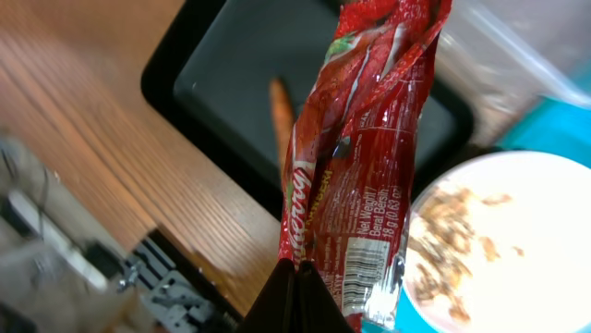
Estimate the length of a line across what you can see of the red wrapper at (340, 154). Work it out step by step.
True span: about 4.6 cm
Edge pixels: (290, 145), (412, 167)
Apparent span = sqrt((412 - 290)^2 + (167 - 145)^2) = 124 px
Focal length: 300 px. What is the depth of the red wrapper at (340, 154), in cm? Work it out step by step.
Distance from the camera = focal length * true span / apparent span = 300 * 4.6 / 124 = 11.1 cm
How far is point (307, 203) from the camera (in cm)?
10.3
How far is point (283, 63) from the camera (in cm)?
29.9
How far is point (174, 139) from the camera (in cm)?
33.9
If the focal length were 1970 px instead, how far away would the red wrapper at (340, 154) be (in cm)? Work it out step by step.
Distance from the camera = focal length * true span / apparent span = 1970 * 4.6 / 124 = 73.1 cm
